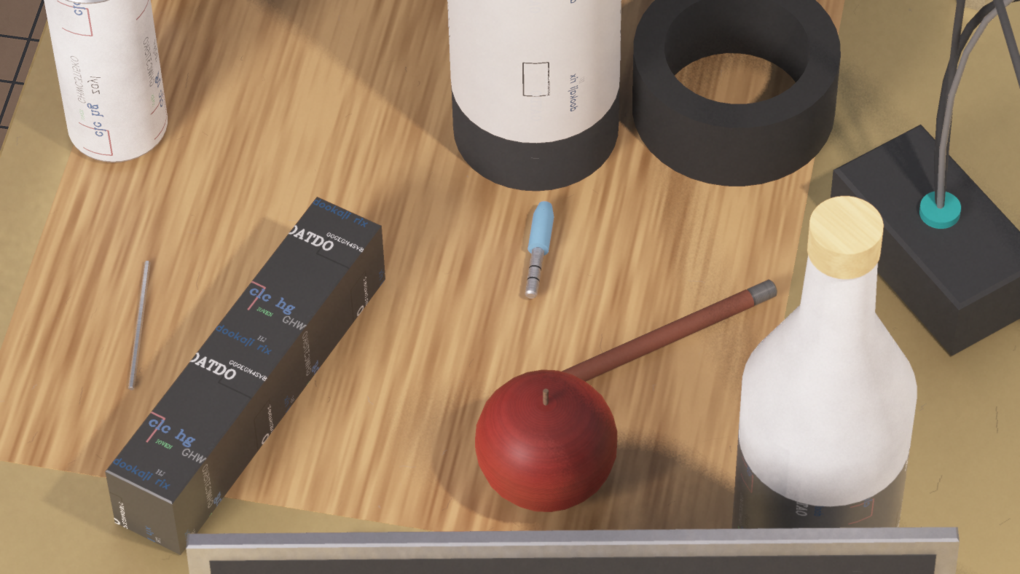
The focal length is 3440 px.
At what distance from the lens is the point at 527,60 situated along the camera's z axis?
1.717m

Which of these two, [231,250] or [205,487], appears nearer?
[205,487]

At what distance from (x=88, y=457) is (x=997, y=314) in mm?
459

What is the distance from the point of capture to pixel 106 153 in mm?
1806

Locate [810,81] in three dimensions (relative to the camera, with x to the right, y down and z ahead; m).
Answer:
(0.155, -0.106, 1.781)

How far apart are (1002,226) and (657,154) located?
193 mm

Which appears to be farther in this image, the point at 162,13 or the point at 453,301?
the point at 162,13

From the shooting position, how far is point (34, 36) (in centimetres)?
279.3

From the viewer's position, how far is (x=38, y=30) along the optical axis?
2.797 m

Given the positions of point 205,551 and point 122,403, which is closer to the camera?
point 205,551

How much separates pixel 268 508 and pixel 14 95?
1.137 m

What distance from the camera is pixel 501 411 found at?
164.6 centimetres

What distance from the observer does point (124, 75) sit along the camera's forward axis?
1.760 meters

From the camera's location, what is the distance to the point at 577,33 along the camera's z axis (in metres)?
1.709

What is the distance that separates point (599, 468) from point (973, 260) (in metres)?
0.224

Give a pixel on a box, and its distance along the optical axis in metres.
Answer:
(246,376), 1.675 metres

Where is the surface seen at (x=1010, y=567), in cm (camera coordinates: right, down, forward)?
(24.1, 13.5, 165.9)

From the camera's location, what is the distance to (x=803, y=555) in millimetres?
1432
